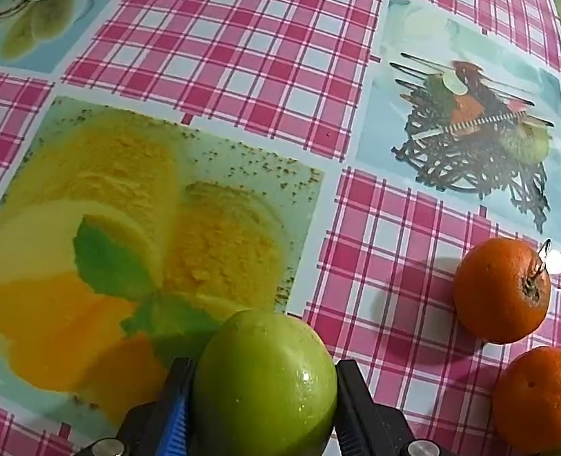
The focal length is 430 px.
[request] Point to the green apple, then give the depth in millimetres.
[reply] <267, 404>, 86 millimeters
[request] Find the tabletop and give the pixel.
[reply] <224, 0>
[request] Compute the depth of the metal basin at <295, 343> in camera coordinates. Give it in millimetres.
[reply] No metal basin in view.
